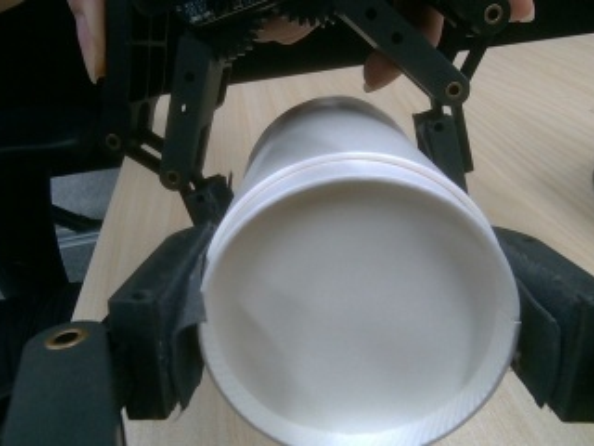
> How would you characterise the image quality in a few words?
Slightly soft and low in resolution
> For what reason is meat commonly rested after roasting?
Resting allows the juices to redistribute, so that less liquid is lost when the meat is carved.
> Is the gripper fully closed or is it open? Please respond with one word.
Open
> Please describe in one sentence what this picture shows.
A white cylindrical object with a round, rimmed end is positioned between the black jaws of a gripper above a light wood-grain surface, with parts of a person's hands visible at the top.
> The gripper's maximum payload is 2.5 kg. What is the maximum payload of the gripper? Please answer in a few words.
2.5 kg
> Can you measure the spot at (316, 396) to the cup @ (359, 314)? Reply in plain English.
My estimate is 1.8 cm.
